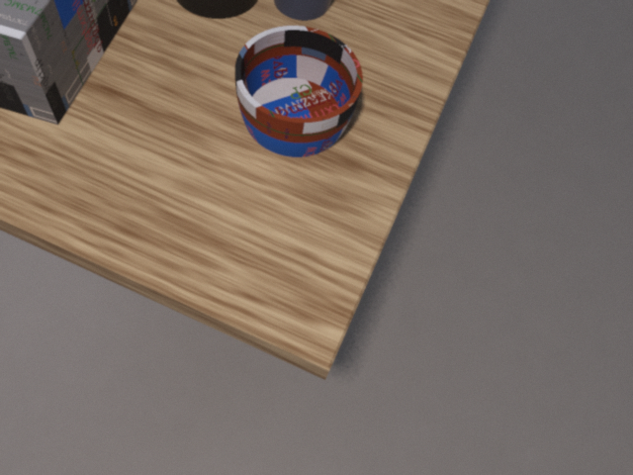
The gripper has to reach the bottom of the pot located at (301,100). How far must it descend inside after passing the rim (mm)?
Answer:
Approximately 52 millimeters.
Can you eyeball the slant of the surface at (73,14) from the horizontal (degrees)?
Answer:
Approximately 90°.
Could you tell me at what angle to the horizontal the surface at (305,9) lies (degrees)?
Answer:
Approximately 84°.
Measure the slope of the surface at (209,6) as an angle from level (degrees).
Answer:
Approximately 87°.
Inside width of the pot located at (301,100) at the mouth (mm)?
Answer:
Approximately 96 millimeters.
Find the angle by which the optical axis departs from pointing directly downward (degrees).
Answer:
Approximately 29°.
